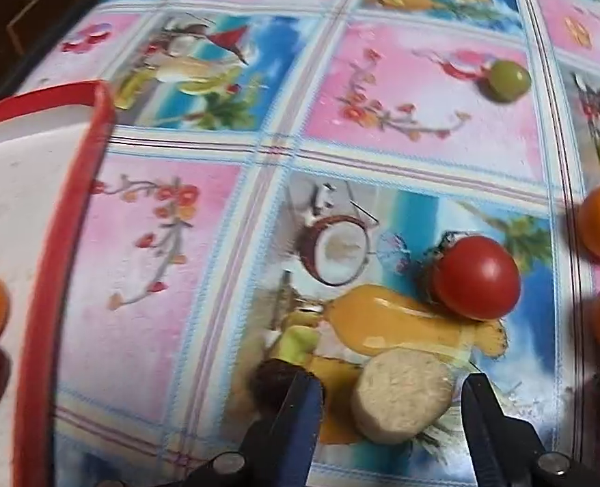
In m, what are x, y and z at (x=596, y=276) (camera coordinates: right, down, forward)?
(0.135, 0.014, 0.159)

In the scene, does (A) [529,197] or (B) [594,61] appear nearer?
(A) [529,197]

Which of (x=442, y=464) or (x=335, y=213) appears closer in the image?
(x=442, y=464)

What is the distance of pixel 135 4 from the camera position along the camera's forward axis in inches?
12.11

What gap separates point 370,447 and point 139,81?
25.2 centimetres

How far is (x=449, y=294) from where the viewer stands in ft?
0.476

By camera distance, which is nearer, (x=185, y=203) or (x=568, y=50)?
(x=185, y=203)

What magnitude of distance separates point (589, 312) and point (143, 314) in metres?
0.195

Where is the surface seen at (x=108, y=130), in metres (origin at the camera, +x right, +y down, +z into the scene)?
(-0.113, -0.065, 0.222)

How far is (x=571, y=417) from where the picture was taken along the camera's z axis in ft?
0.425

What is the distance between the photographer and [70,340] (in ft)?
0.554

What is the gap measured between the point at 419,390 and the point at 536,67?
24.1 centimetres

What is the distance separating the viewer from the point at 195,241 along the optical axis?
187mm

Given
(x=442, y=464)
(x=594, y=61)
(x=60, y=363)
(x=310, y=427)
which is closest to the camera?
(x=310, y=427)

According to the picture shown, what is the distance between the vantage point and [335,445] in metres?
0.138

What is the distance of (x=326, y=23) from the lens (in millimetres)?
270

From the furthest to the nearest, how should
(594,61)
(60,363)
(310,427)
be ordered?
(594,61)
(60,363)
(310,427)

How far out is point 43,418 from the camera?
13.8 cm

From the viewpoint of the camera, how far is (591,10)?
0.292 m

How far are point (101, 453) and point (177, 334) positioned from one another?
61 mm

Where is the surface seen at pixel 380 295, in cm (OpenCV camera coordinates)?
(3.2, 2.1, 16.6)

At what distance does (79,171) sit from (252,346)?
119 mm

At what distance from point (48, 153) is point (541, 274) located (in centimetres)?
27.6
